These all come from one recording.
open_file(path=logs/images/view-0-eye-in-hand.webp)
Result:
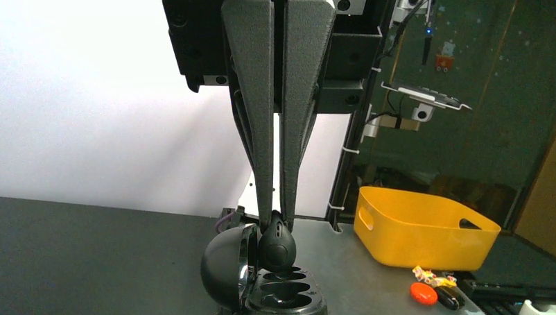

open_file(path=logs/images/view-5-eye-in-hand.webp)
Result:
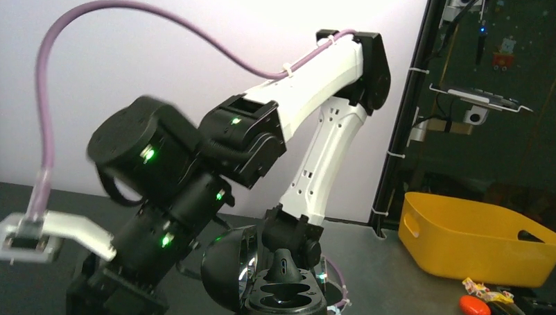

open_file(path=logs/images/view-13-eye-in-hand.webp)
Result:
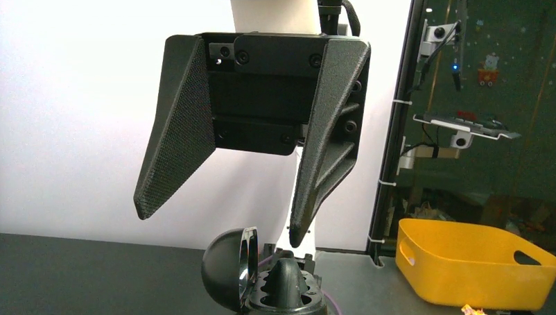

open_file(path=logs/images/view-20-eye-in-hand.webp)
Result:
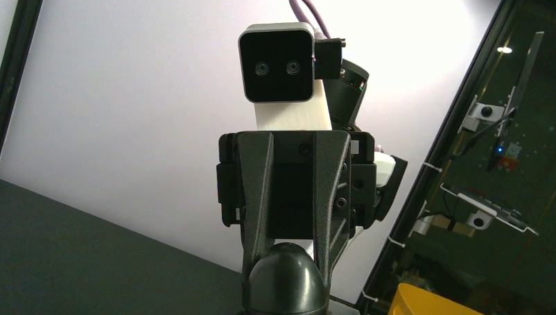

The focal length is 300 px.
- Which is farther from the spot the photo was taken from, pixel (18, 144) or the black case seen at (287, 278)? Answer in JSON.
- {"value": "pixel (18, 144)"}
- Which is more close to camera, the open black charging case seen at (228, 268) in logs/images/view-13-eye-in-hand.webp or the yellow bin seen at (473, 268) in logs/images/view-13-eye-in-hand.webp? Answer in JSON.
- {"value": "open black charging case"}
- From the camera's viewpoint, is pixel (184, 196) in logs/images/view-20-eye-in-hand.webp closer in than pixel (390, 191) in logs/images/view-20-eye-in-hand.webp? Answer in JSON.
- {"value": false}
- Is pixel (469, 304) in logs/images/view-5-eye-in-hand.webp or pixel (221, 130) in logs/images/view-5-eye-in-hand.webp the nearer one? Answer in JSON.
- {"value": "pixel (221, 130) in logs/images/view-5-eye-in-hand.webp"}
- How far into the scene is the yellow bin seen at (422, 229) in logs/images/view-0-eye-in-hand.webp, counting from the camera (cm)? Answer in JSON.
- {"value_cm": 59.7}
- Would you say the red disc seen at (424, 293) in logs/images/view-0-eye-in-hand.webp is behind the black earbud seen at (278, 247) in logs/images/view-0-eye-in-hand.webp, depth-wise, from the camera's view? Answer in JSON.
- {"value": true}
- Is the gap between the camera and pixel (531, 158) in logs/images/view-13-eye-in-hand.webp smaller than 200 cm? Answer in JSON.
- {"value": false}
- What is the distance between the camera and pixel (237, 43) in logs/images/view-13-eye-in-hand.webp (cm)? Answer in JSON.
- {"value_cm": 16.1}
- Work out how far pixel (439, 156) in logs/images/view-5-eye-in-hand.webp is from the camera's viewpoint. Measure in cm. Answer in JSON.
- {"value_cm": 246.7}
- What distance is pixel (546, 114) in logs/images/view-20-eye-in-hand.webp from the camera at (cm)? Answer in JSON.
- {"value_cm": 224.8}
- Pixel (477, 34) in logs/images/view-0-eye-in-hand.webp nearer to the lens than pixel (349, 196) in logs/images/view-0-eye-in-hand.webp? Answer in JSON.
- {"value": false}
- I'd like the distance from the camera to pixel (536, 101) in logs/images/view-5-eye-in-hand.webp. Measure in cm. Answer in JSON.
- {"value_cm": 231.3}
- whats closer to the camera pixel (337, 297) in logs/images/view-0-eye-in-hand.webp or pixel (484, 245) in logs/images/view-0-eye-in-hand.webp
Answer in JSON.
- {"value": "pixel (337, 297) in logs/images/view-0-eye-in-hand.webp"}
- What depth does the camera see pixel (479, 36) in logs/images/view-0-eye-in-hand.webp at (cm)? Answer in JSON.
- {"value_cm": 237.9}
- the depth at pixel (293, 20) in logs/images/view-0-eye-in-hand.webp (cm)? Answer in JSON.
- {"value_cm": 11.1}
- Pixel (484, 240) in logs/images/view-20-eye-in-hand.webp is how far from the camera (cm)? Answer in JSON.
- {"value_cm": 241.4}
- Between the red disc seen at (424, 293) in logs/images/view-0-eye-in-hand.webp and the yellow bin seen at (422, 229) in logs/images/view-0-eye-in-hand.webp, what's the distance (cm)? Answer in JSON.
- {"value_cm": 12.1}
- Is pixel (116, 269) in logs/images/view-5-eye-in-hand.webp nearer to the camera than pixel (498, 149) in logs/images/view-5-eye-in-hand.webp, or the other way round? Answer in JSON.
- {"value": "pixel (116, 269) in logs/images/view-5-eye-in-hand.webp"}
